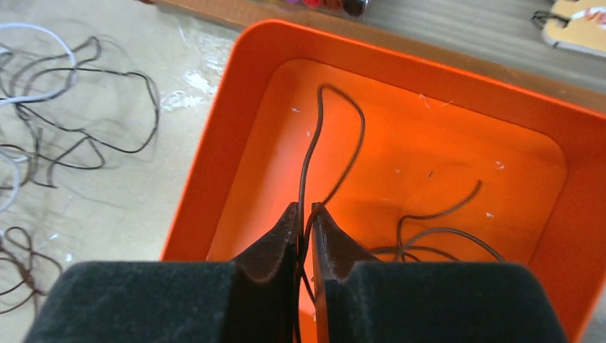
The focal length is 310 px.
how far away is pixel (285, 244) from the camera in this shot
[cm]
9.3 cm
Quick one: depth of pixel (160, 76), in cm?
22.5 cm
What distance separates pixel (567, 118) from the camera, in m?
0.134 m
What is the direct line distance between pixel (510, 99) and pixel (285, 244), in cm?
12.1 cm
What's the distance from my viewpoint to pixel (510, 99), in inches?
5.5 in
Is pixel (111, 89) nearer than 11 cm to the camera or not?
no
